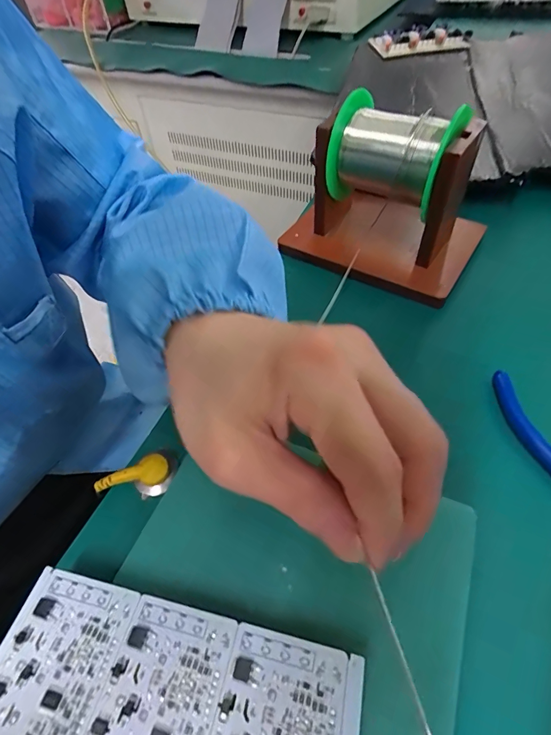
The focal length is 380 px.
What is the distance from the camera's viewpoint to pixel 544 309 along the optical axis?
1.375 ft

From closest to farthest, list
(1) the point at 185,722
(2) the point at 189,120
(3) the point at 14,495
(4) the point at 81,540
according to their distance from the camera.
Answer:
(1) the point at 185,722
(4) the point at 81,540
(3) the point at 14,495
(2) the point at 189,120

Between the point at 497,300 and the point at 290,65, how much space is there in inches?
25.16

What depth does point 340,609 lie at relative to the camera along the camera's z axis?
0.534 feet

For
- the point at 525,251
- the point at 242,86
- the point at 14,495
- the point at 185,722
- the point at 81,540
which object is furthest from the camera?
the point at 242,86

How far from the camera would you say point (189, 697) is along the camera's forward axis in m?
0.136

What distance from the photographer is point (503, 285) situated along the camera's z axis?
416 mm

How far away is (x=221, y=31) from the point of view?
85.5 cm

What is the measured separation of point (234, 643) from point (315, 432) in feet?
0.298

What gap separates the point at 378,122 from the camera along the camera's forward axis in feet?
0.831

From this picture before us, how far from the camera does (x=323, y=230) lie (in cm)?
31.5

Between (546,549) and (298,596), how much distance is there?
0.119 metres

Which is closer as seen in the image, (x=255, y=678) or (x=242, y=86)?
(x=255, y=678)

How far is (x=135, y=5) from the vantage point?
927 millimetres

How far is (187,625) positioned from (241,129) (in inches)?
35.55

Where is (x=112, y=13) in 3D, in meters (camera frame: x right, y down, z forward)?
(-0.391, -0.850, 0.922)

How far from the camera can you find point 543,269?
1.256 feet

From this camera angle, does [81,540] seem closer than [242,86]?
Yes

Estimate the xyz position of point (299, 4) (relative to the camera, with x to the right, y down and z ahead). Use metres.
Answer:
(0.050, -0.772, 0.817)

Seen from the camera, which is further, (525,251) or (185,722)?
(525,251)

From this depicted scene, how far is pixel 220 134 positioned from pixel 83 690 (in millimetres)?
949

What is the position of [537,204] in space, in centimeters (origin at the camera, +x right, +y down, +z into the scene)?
(22.4, -13.9, 32.8)

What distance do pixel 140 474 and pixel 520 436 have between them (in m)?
0.202
